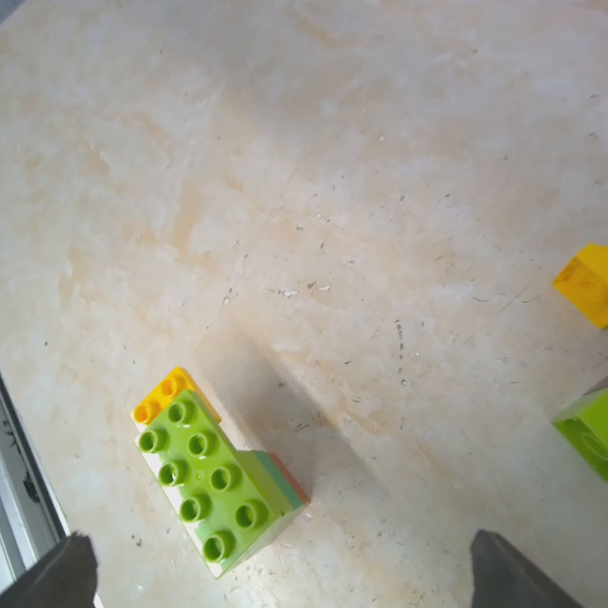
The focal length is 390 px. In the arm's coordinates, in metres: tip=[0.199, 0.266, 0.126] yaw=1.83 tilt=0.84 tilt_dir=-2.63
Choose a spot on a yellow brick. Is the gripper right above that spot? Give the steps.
Yellow brick: pixel (592, 281)
Going straight down, the gripper lands at: (345, 504)
Error right in the picture: about 0.118 m
Error up in the picture: about 0.092 m
Picture right, in the arm's axes = (cos(yaw), sin(yaw)) = (cos(1.83), sin(1.83)) = (-0.256, 0.967)
Picture up, in the arm's axes = (-sin(yaw), cos(yaw)) = (-0.967, -0.256)
Move = error right * picture right + error up * picture up = 0.118 * (-0.256, 0.967) + 0.092 * (-0.967, -0.256) = (-0.119, 0.091) m
Target = tip + move = (0.199, 0.266) + (-0.119, 0.091) = (0.080, 0.357) m
Length of the move = sqrt((-0.119)^2 + 0.091^2) = 0.150 m
Lined up (within 0.02 m)? 0.150 >= 0.02, so no
